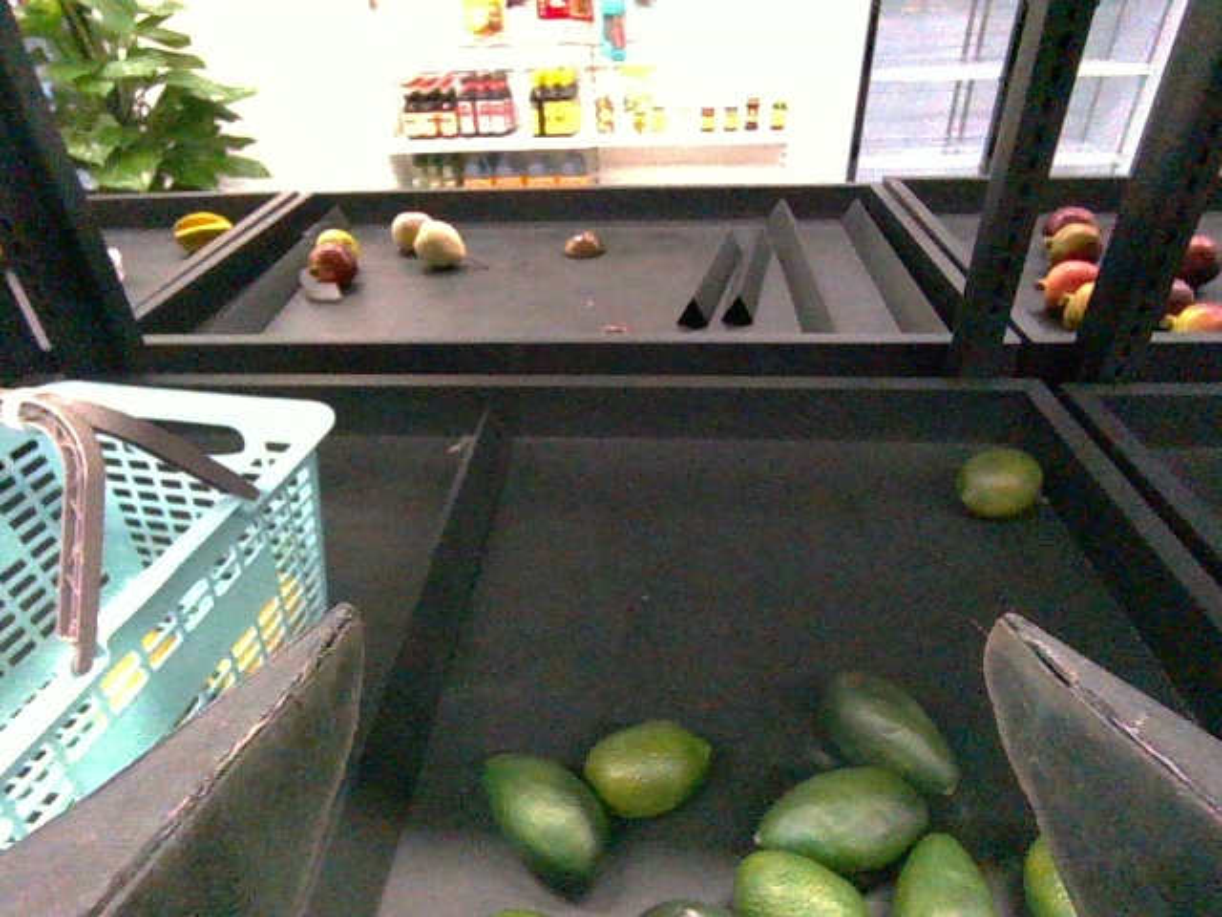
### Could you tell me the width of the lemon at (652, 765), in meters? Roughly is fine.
0.07 meters.

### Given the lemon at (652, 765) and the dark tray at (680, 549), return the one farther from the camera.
The dark tray.

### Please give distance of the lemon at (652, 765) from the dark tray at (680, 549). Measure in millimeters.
274 millimeters.

